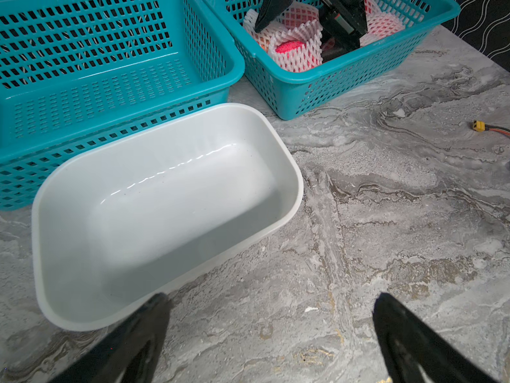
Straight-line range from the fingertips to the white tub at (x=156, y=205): 23.2 cm.
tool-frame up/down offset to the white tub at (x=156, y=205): 5.7 cm down.
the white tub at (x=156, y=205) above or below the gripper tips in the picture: Above.
